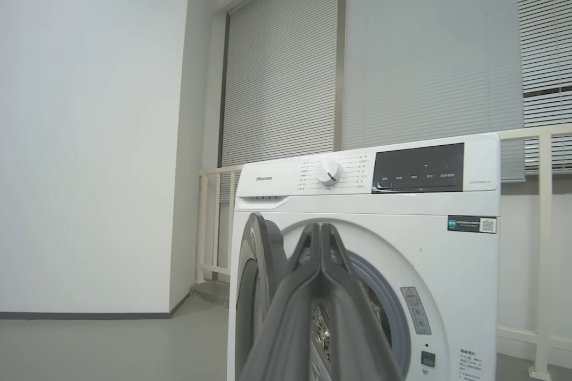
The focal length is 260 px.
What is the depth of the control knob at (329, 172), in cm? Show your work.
Physical span ~ 5.4 cm
Endpoints: (321, 182), (338, 162)
Apparent span = sqrt((338 - 321)**2 + (182 - 162)**2) = 26 px
Depth = focal length * physical span / apparent span = 260 * 5.4 / 26 = 54.0 cm
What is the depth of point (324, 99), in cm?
146.2
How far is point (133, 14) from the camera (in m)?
1.576
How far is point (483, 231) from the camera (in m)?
0.369
